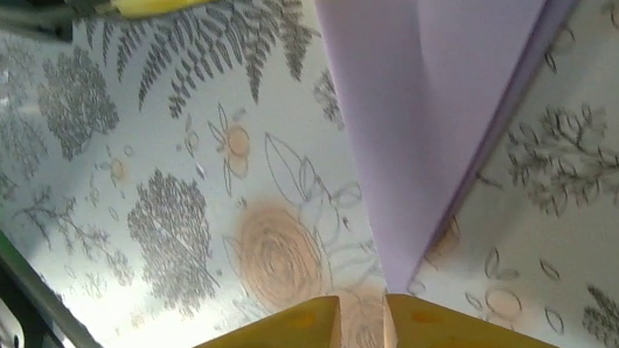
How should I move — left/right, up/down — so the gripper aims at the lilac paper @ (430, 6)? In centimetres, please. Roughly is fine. 2 centimeters right, 5 centimeters up
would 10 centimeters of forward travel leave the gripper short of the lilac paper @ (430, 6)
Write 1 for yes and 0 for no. 0
